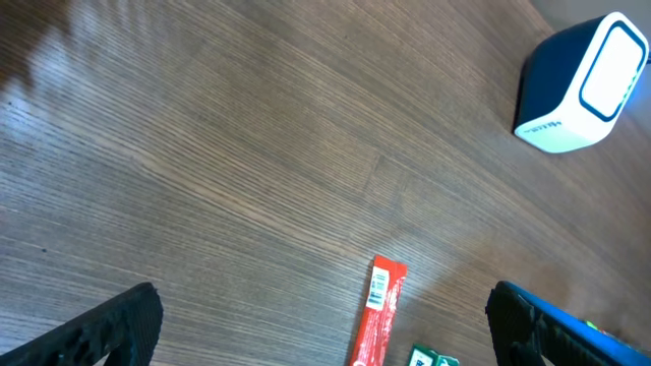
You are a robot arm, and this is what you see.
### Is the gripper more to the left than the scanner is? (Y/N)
Y.

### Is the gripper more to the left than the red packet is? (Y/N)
Y.

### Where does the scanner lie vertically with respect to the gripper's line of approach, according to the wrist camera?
Up: 17 mm.

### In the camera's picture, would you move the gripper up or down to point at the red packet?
Down.

